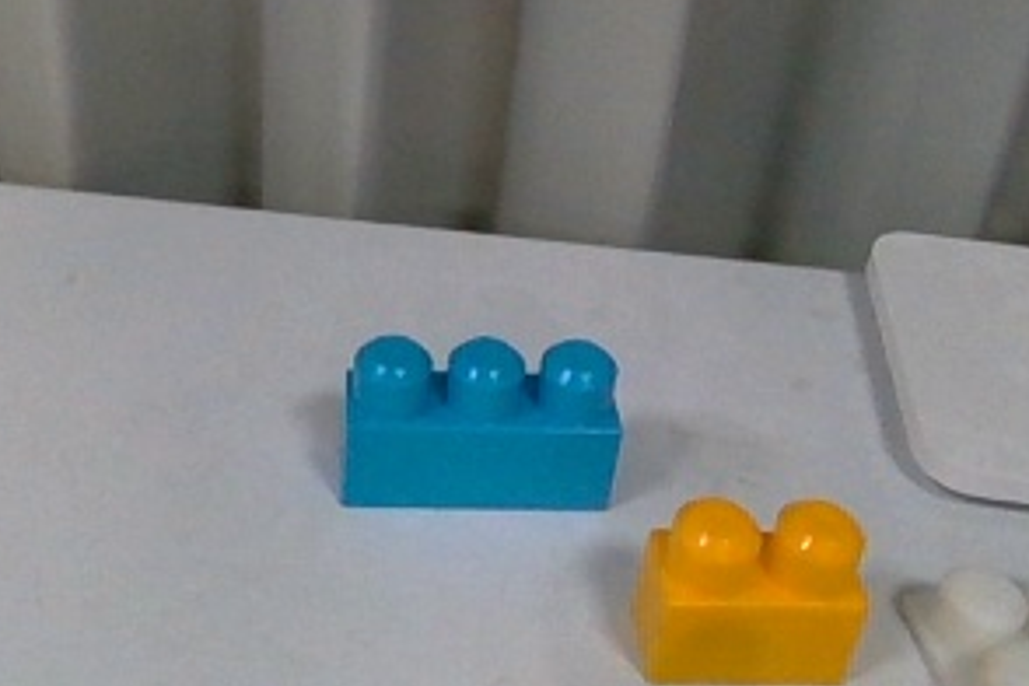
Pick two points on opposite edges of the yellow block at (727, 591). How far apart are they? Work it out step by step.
Physical span ~ 6.9 cm
Edges: (638, 591), (866, 591)
Apparent span = 866 - 638 = 228 px
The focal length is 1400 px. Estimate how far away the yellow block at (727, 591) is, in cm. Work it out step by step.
Depth = focal length * physical span / apparent span = 1400 * 6.9 / 228 = 42.4 cm
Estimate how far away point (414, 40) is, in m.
0.695
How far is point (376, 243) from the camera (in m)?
0.654
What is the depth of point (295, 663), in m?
0.445
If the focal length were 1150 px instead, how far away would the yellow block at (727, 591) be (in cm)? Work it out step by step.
Depth = focal length * physical span / apparent span = 1150 * 6.9 / 228 = 34.8 cm
